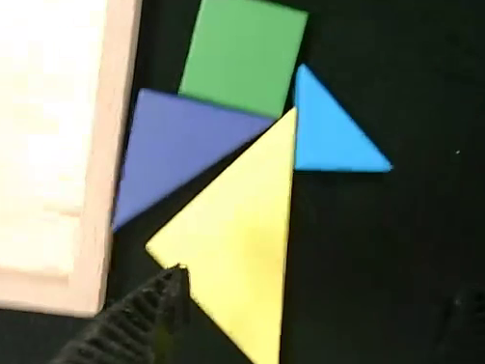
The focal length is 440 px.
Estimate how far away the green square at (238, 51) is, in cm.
14.8
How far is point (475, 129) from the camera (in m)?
0.160
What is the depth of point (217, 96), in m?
0.149
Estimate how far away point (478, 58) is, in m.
0.157
